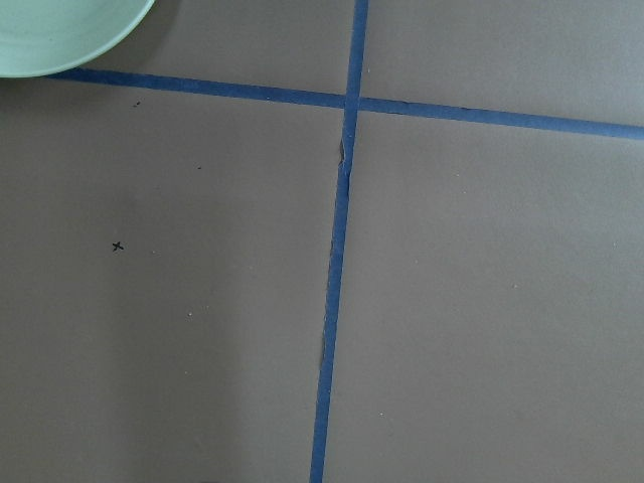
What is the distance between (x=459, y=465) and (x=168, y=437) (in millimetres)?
233

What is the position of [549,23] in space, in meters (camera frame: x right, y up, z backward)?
(0.176, 0.168, -0.360)

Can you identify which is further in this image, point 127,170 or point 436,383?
point 436,383

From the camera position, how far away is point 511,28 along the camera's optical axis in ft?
1.177

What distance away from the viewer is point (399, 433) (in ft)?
1.221

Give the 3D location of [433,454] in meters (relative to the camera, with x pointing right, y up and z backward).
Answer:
(0.089, -0.173, -0.375)

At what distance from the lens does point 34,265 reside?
34.9 centimetres

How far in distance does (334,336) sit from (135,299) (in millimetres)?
155

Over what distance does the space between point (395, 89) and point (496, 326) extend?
0.203 metres

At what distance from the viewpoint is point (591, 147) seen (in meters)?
0.367

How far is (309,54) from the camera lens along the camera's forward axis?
0.351 meters

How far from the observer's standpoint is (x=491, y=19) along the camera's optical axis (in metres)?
0.357

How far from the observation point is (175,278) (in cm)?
35.5

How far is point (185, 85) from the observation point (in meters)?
0.347

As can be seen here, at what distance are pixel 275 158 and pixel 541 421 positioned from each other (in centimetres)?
30.1

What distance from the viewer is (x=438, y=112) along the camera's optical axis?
35.9 centimetres

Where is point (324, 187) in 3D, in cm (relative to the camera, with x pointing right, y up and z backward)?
(0.1, 4.0, -35.7)

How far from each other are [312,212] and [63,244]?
0.617 feet

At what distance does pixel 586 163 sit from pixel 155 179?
33.5cm
